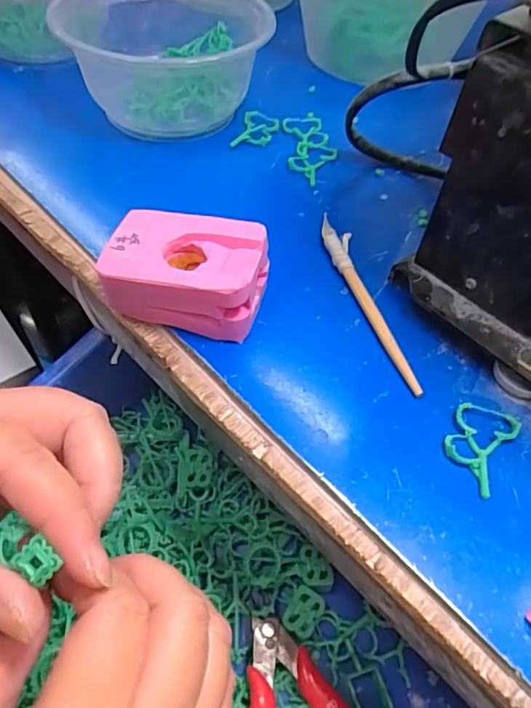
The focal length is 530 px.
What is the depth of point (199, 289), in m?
0.230
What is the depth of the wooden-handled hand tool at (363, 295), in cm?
26.6
